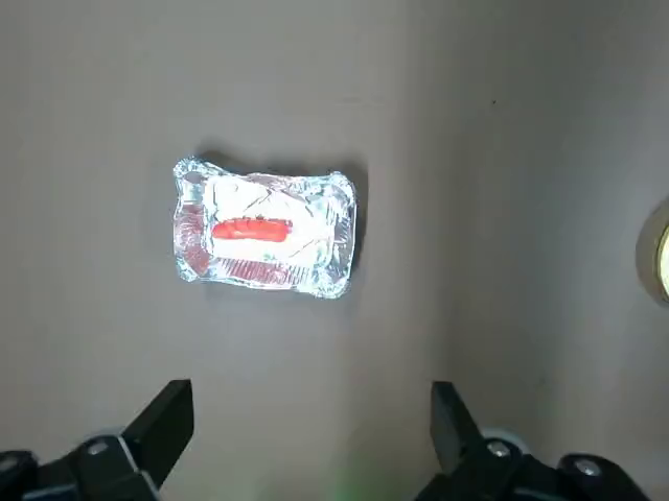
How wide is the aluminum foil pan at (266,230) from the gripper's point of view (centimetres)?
14.4 centimetres
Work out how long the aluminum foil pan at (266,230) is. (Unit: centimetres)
22.4 centimetres
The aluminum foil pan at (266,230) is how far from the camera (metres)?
0.524 metres
